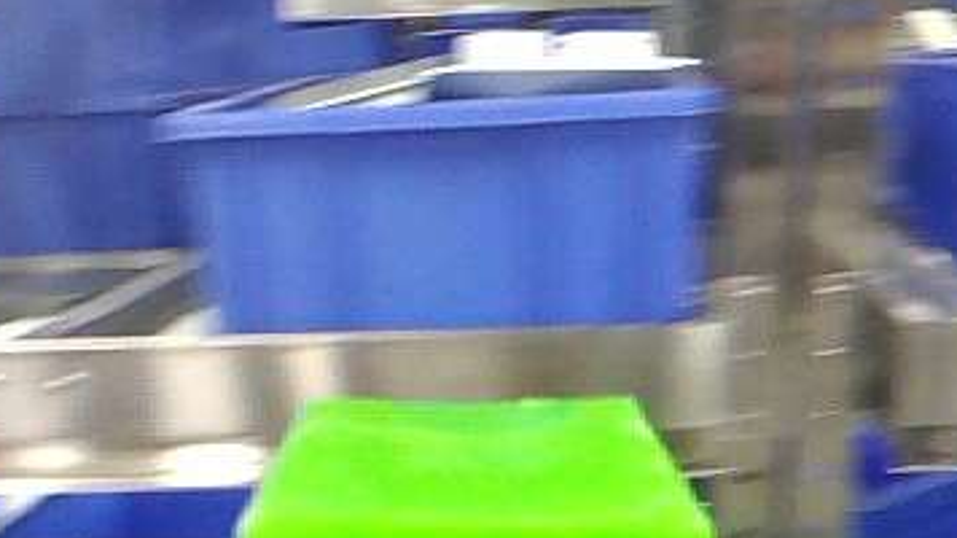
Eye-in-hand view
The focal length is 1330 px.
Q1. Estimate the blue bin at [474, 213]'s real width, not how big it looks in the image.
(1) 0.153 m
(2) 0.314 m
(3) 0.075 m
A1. 1

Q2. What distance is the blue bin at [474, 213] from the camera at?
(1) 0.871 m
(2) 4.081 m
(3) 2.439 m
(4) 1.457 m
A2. 1

